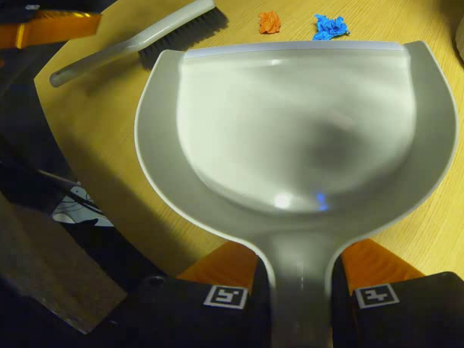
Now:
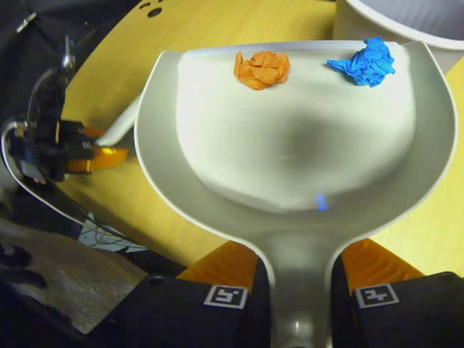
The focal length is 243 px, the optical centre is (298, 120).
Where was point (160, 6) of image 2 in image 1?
out of view
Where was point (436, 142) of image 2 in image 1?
moved
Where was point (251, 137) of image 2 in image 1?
moved
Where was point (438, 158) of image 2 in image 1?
moved
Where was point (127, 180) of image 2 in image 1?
[120, 120]
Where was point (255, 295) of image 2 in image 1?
on the gripper
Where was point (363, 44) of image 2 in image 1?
moved
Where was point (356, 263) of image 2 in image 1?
on the gripper
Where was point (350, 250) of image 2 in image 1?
on the gripper
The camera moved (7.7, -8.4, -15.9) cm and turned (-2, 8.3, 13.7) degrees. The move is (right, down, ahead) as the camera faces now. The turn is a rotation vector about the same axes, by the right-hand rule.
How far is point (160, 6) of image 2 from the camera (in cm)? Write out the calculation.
Match in image 1: out of view, so can't triangulate
Depth ≈ 64.5 cm
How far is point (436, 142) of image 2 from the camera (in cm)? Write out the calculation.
Match in image 1: it moved, so can't triangulate
Depth ≈ 13.5 cm
